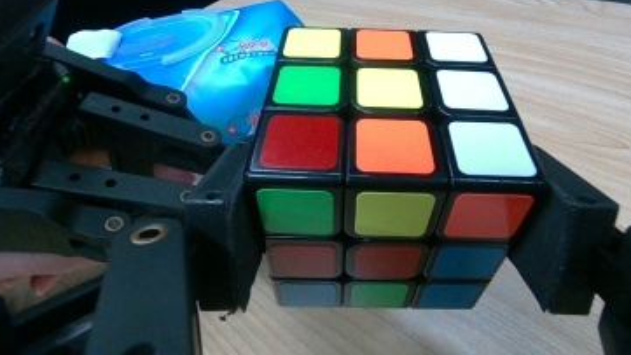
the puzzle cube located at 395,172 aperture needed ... 57 millimetres
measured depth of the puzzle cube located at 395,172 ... 73 millimetres
